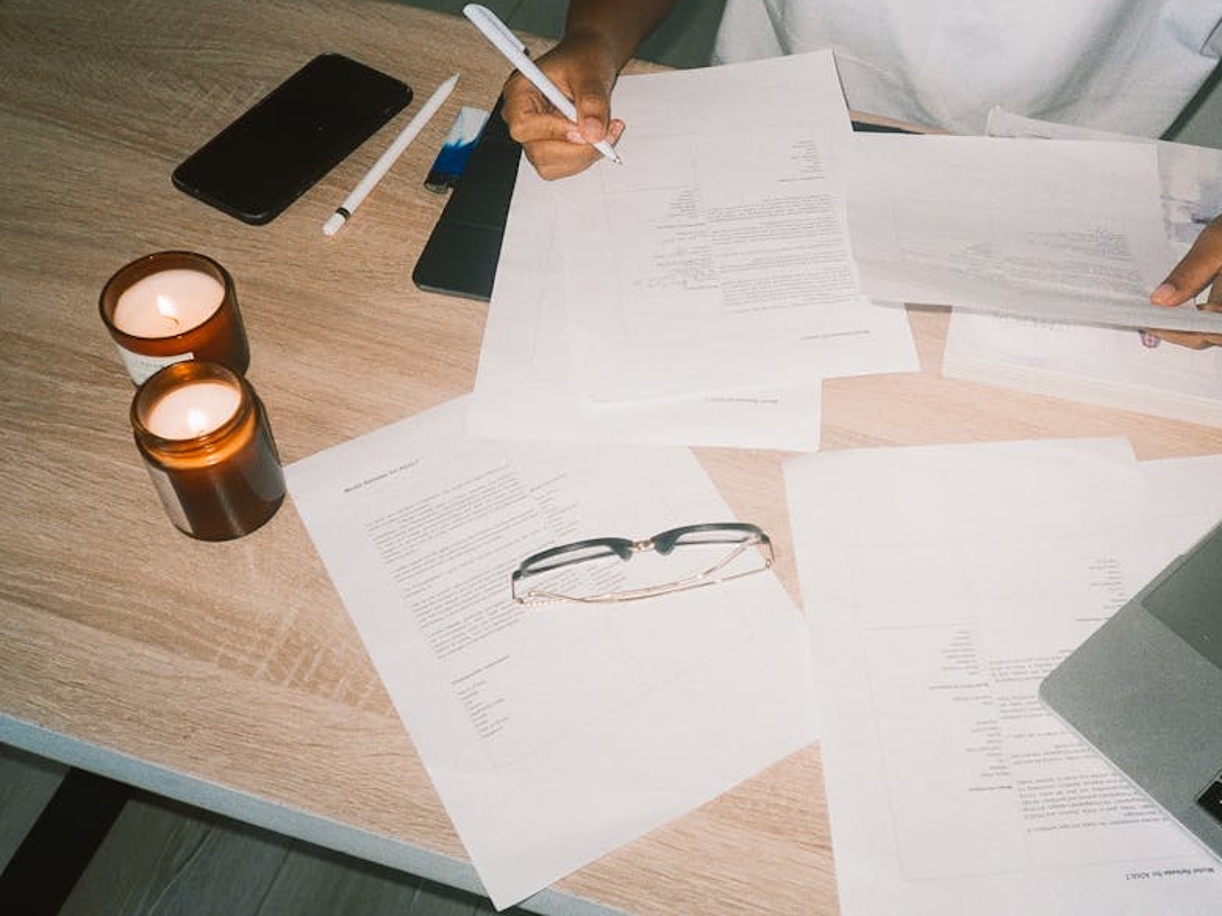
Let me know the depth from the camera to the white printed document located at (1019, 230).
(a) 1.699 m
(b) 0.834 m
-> b
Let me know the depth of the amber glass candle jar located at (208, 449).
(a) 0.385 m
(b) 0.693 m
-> b
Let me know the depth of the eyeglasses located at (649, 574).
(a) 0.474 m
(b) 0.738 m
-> b
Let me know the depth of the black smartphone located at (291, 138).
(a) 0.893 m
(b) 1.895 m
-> a
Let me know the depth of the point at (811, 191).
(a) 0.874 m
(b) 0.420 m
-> a
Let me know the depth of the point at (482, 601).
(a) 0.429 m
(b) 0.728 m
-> b
